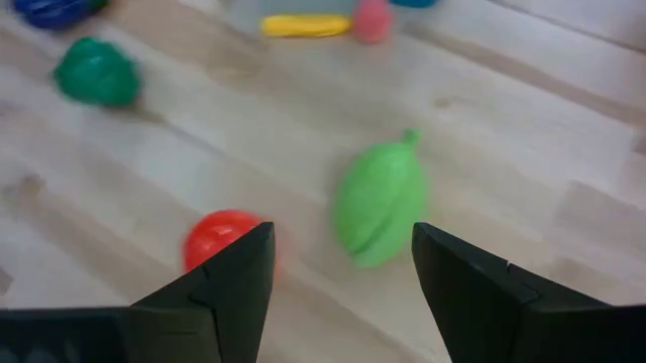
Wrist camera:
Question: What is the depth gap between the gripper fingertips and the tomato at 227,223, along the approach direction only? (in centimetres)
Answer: 7.6 centimetres along the approach axis.

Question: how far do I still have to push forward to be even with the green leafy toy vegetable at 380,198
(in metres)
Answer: 0.057 metres ahead.

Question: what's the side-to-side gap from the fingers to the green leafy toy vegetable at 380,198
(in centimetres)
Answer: Just about 1.9 centimetres to the right.

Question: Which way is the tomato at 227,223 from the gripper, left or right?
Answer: Left, judging by the image.

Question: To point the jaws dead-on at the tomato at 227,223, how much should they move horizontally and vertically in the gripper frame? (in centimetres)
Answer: Move 6.6 centimetres to the left and 3.6 centimetres down.

